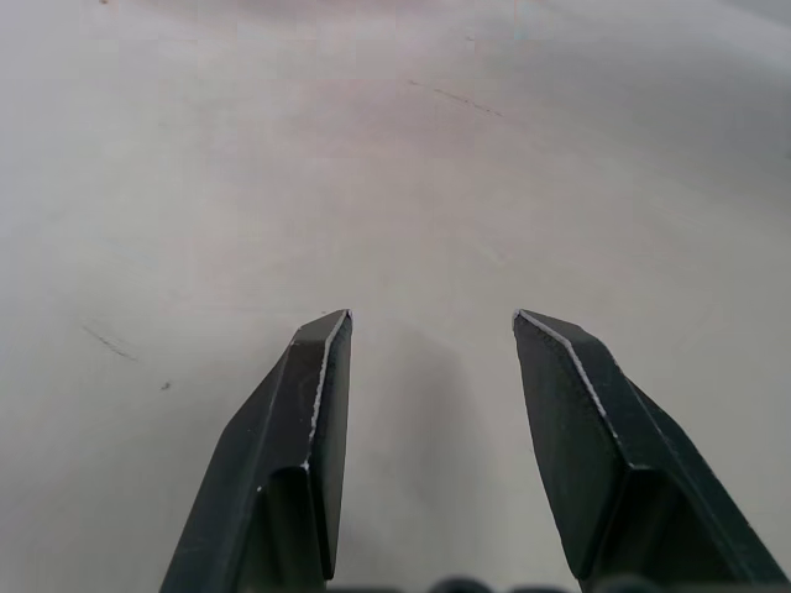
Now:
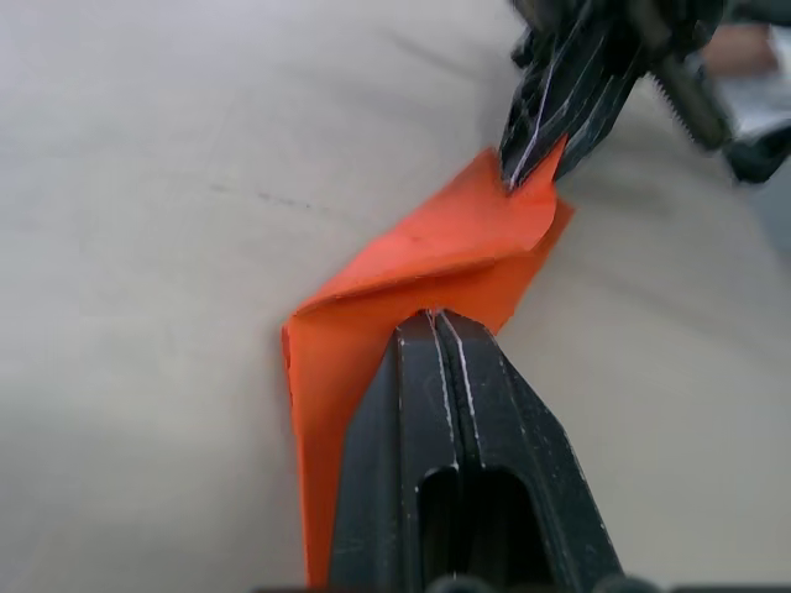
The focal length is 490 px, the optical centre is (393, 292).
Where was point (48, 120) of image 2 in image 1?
[327, 36]
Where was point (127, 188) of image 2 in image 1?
[371, 78]
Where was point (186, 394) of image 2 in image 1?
[402, 187]
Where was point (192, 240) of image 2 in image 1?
[408, 111]
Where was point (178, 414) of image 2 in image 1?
[398, 195]
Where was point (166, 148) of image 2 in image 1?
[394, 57]
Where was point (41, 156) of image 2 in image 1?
[324, 56]
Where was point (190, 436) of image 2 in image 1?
[404, 206]
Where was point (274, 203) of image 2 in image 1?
[461, 95]
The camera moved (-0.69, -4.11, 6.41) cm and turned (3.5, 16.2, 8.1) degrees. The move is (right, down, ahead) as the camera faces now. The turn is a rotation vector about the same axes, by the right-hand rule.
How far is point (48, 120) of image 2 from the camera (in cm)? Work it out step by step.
Match in image 1: (327, 36)
Lens distortion: small
Without the rotation = (327, 36) rotated by (-3.5, -16.2, -8.1) degrees = (144, 74)
Shift in x = 144 - 48 = 96 px
Pixels from centre = 144 - 393 = -249 px
Depth = (focal length × move right - pixels from centre × move ahead) / shift = (490 × (-0.69) - (-249) × 6.41) / 96 = (-338.1 - (-1596.09)) / 96 = 1257.99 / 96 = 13.1 cm
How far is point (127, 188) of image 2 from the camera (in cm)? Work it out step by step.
Match in image 1: (371, 78)
Lens distortion: small
Without the rotation = (371, 78) rotated by (-3.5, -16.2, -8.1) degrees = (199, 116)
Shift in x = 199 - 127 = 72 px
Pixels from centre = 199 - 393 = -194 px
Depth = (focal length × move right - pixels from centre × move ahead) / shift = (490 × (-0.69) - (-194) × 6.41) / 72 = (-338.1 - (-1243.54)) / 72 = 905.44 / 72 = 12.6 cm
